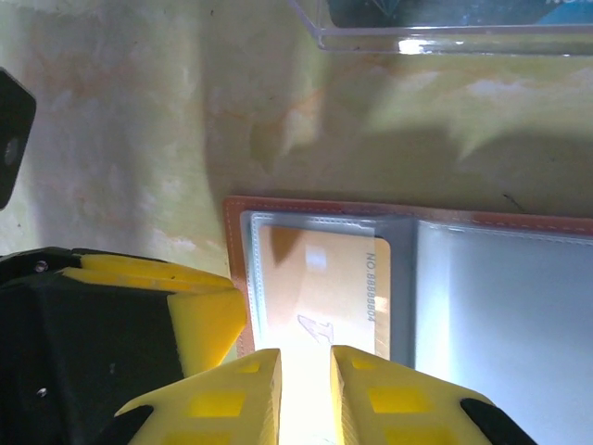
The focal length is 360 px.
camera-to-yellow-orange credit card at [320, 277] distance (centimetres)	13.2
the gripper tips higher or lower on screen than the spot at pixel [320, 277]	lower
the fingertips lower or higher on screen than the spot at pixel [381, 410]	higher
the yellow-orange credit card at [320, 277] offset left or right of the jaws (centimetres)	0.6 to the right
